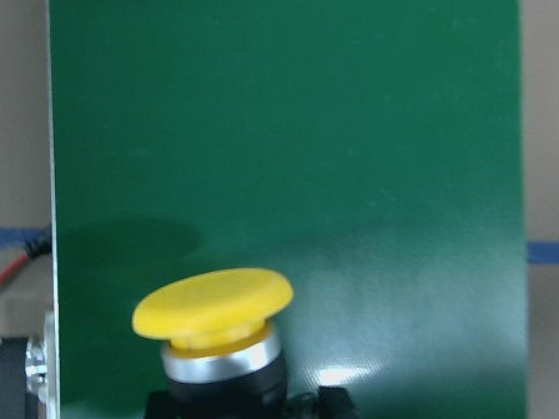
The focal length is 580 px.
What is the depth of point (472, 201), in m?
0.180
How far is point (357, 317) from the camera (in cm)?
17.3
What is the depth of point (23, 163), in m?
0.239
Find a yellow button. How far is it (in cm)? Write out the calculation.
Pixel: (212, 309)
Endpoints: (135, 330), (292, 290)
Apparent size = sqrt((292 - 135)**2 + (330 - 290)**2) = 162 px
Real size ~ 4.0 cm
Depth = focal length * real size / apparent size = 580 * 4.0 / 162 = 14.3 cm
